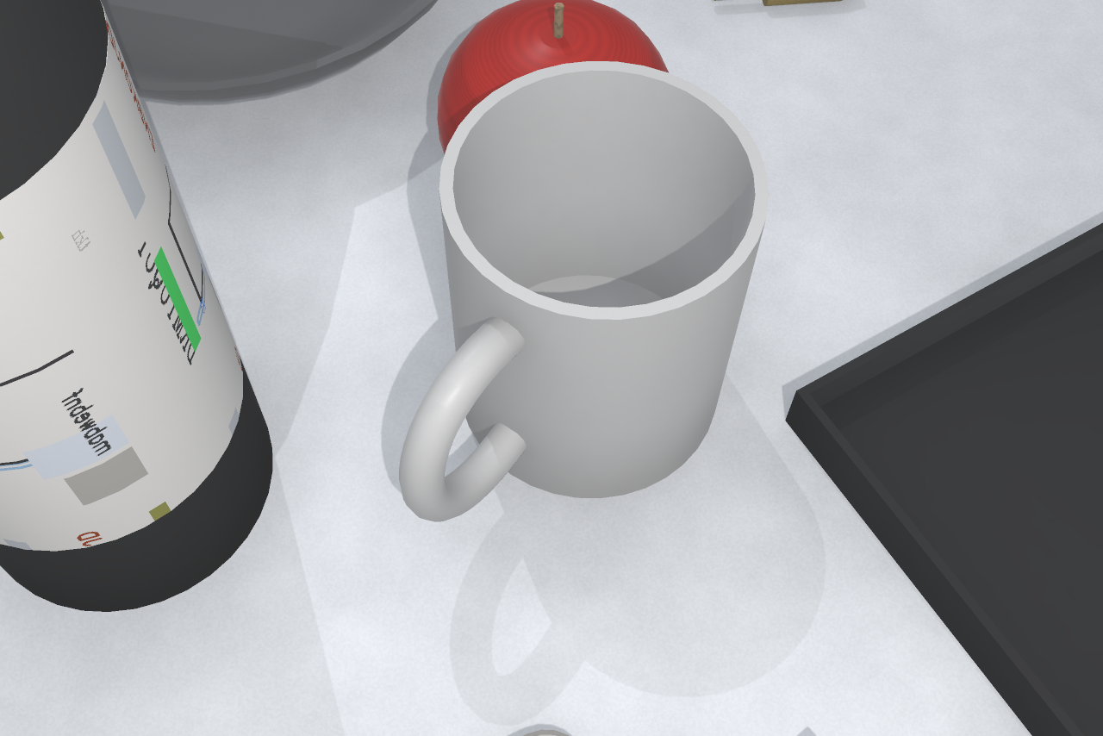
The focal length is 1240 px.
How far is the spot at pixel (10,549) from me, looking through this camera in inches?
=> 10.9 in.
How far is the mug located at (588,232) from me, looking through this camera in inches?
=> 13.4 in.
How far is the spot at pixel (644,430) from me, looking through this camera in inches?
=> 11.7 in.
